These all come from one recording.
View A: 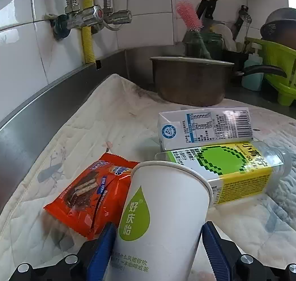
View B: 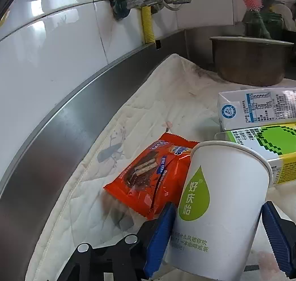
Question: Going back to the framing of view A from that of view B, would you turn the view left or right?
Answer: Right

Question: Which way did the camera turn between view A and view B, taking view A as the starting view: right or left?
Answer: Left

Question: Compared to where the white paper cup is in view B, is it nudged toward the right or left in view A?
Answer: Left

